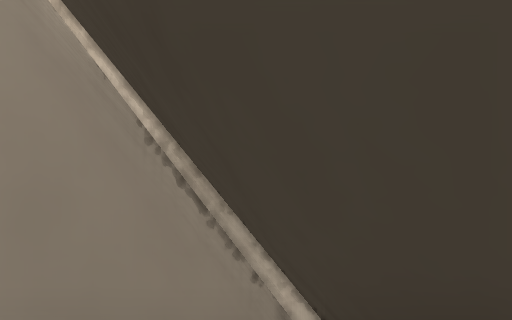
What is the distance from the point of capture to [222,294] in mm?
174

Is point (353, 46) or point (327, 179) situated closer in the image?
point (353, 46)

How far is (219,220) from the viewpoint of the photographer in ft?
4.417

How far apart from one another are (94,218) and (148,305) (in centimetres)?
3.9

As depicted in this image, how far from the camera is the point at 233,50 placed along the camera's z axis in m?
0.158

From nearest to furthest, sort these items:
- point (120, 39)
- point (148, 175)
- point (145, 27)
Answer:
1. point (148, 175)
2. point (145, 27)
3. point (120, 39)

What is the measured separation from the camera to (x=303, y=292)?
960mm

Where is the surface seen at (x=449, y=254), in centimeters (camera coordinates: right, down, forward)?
(10.6, 5.2, 11.3)

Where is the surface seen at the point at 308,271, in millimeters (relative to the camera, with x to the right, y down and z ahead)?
(128, 272, 501)

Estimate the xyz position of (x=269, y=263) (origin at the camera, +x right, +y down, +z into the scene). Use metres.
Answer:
(0.081, 0.619, 1.231)

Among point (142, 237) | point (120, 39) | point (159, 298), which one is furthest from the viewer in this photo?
point (120, 39)

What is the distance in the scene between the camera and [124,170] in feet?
0.559

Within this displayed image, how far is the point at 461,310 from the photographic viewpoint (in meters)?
0.134

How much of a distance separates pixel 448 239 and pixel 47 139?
0.199 meters

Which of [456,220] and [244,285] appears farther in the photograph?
[244,285]

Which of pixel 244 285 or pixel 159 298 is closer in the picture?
pixel 159 298

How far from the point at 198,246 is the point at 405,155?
0.209 m

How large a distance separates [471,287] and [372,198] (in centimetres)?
6.6

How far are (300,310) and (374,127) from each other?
1.338 m

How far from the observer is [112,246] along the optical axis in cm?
7.8

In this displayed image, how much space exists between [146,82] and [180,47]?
0.606m

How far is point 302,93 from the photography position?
12.6 cm

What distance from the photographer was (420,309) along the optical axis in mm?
176
